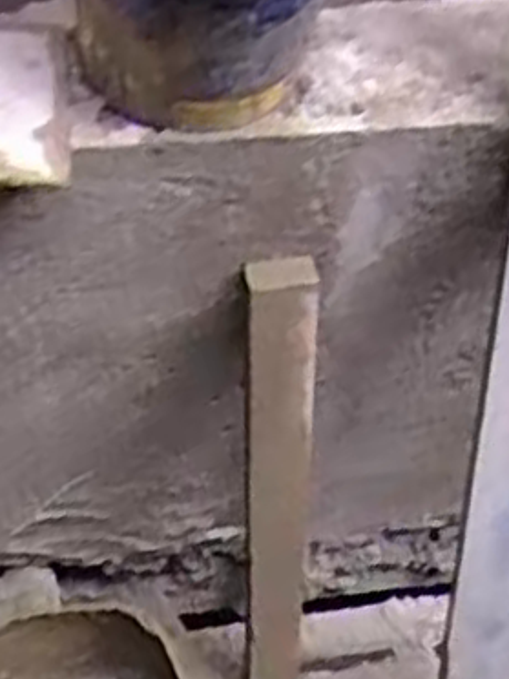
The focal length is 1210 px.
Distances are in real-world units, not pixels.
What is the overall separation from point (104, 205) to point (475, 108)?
11.58 inches

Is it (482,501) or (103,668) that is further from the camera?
(103,668)

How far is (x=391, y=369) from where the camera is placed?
123.7 cm

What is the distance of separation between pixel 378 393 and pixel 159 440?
0.763 feet

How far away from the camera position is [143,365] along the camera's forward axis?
3.715 ft

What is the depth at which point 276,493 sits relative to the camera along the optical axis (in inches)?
45.81

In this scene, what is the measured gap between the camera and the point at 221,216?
0.97 meters

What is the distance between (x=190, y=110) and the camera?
0.86m

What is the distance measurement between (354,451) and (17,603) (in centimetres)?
47.3

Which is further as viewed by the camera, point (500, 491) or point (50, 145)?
point (500, 491)

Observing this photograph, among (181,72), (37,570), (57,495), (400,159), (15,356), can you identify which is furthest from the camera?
(37,570)

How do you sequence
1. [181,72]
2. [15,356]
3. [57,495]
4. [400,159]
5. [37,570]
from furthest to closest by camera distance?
[37,570]
[57,495]
[15,356]
[400,159]
[181,72]

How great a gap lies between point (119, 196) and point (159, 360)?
248 mm

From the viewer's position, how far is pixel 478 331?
1186mm

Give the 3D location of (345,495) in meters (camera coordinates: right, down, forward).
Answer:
(0.107, 0.185, 1.459)

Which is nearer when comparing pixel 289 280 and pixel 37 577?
pixel 289 280

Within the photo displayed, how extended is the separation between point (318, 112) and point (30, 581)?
78.9 centimetres

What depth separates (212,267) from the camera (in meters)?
1.03

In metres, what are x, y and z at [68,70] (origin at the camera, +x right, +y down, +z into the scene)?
(-0.142, -0.205, 0.909)

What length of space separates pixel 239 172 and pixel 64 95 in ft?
0.48

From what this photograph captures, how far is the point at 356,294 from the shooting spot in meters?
1.12

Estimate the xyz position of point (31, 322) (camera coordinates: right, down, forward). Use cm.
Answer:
(-19.2, -1.5, 103.0)

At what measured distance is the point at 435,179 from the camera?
0.99 meters
